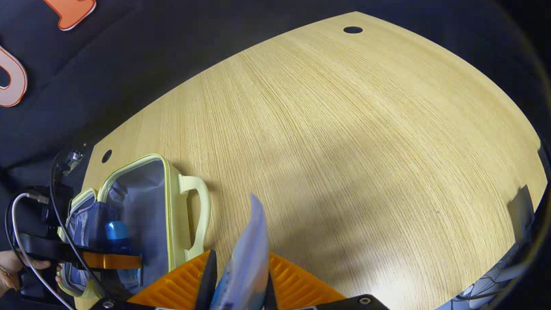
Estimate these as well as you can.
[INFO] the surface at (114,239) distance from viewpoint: 9.8 in
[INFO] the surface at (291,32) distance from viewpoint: 21.5 in
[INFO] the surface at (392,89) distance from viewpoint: 13.7 in
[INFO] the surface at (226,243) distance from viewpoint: 11.7 in
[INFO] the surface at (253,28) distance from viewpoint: 19.8 in
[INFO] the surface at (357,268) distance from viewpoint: 8.9 in
